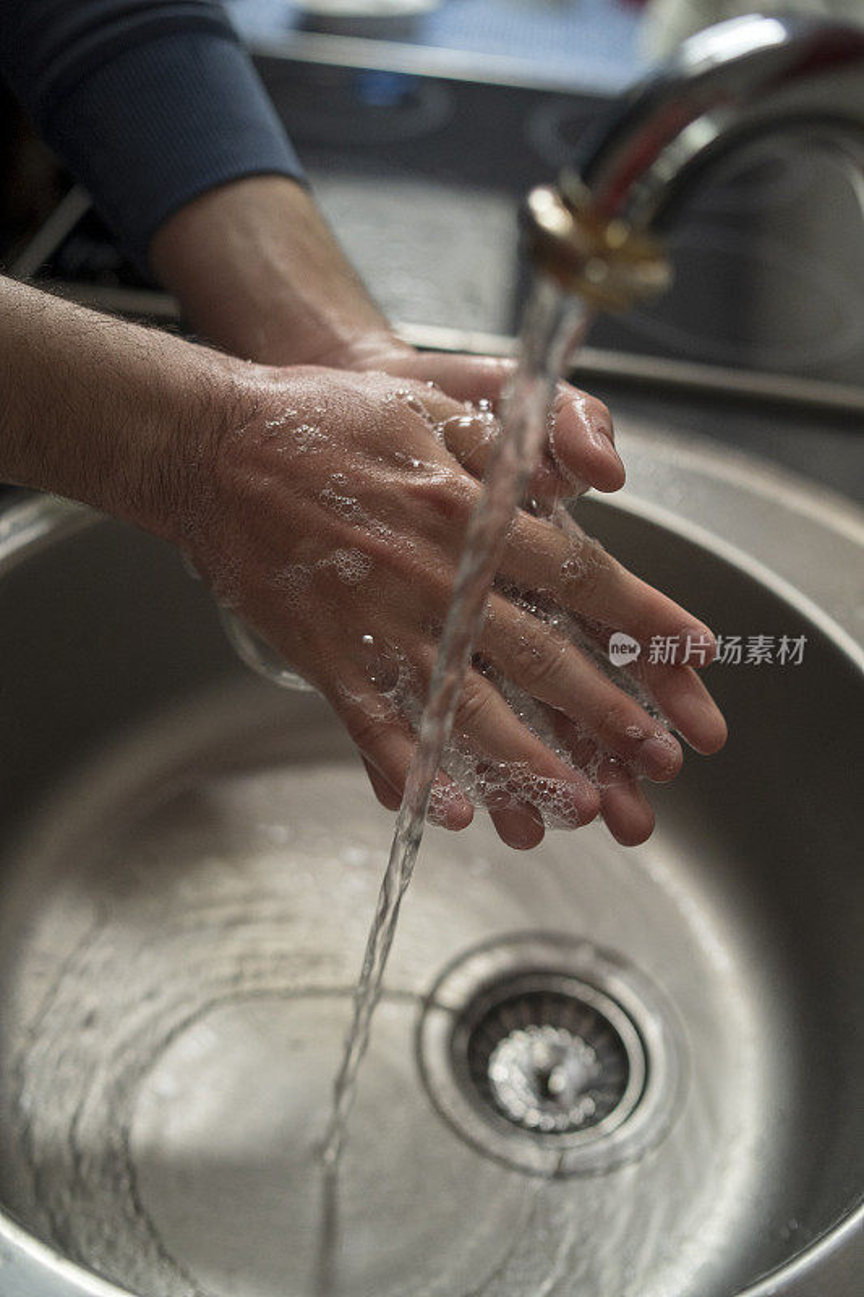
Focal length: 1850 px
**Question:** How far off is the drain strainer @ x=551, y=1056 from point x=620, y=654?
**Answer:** Just about 182 millimetres.

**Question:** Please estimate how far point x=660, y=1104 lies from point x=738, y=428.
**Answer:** Straight line: 347 millimetres.

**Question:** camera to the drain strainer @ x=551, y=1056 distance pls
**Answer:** It's 766 millimetres away.

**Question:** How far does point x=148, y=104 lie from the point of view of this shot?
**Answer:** It's 814 millimetres away.

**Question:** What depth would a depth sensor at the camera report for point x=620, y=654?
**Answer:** That's 697 millimetres.

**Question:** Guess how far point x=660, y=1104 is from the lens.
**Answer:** I'd estimate 742 millimetres.

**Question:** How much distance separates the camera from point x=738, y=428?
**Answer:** It's roughly 919 millimetres from the lens.

